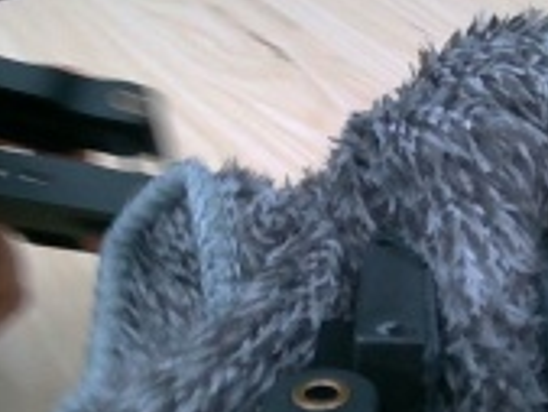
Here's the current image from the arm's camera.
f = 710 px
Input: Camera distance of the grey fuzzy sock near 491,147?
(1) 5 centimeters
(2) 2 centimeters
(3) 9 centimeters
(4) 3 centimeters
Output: 3
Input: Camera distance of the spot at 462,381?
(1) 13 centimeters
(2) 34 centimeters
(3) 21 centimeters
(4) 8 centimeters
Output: 4
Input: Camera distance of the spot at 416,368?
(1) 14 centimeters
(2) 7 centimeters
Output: 2
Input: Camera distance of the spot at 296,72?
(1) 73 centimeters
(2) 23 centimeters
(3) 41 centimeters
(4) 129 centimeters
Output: 3
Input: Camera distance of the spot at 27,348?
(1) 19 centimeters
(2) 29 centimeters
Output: 2
